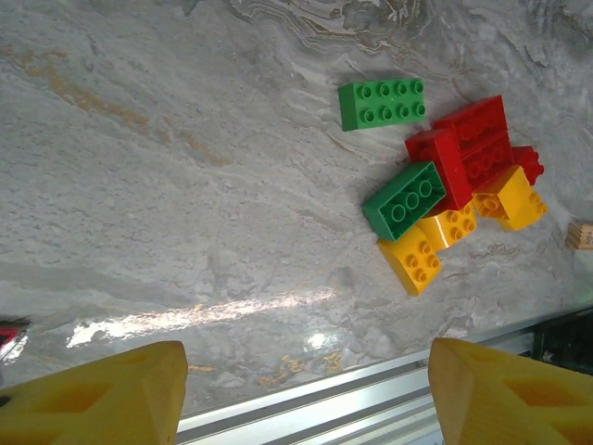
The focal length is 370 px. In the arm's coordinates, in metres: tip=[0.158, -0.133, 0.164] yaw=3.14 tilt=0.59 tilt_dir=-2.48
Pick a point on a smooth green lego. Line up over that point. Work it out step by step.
Smooth green lego: at (384, 102)
Where the gripper would land: (193, 257)
Offset right in the picture ≈ 0.132 m
Offset up in the picture ≈ 0.103 m
Picture right, in the arm's axes = (cos(yaw), sin(yaw)) = (cos(3.14), sin(3.14)) = (-1.000, 0.002)
Picture up, in the arm's axes = (-sin(yaw), cos(yaw)) = (-0.002, -1.000)
Move = offset right * picture right + offset up * picture up = 0.132 * (-1.000, 0.002) + 0.103 * (-0.002, -1.000) = (-0.132, -0.103) m
Goal = tip + move = (0.158, -0.133) + (-0.132, -0.103) = (0.026, -0.236) m
Distance to move = sqrt((-0.132)^2 + (-0.103)^2) = 0.167 m
Lined up to begin with (within 0.02 m)? 0.167 >= 0.02, so no
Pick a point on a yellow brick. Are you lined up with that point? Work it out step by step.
Yellow brick: at (410, 255)
Where the gripper would land: (193, 257)
Offset right in the picture ≈ 0.164 m
Offset up in the picture ≈ -0.011 m
Picture right, in the arm's axes = (cos(yaw), sin(yaw)) = (cos(3.14), sin(3.14)) = (-1.000, 0.002)
Picture up, in the arm's axes = (-sin(yaw), cos(yaw)) = (-0.002, -1.000)
Move = offset right * picture right + offset up * picture up = 0.164 * (-1.000, 0.002) + (-0.011) * (-0.002, -1.000) = (-0.164, 0.011) m
Goal = tip + move = (0.158, -0.133) + (-0.164, 0.011) = (-0.006, -0.122) m
Distance to move = sqrt((-0.164)^2 + 0.011^2) = 0.164 m
Lined up (within 0.02 m)? 0.164 >= 0.02, so no
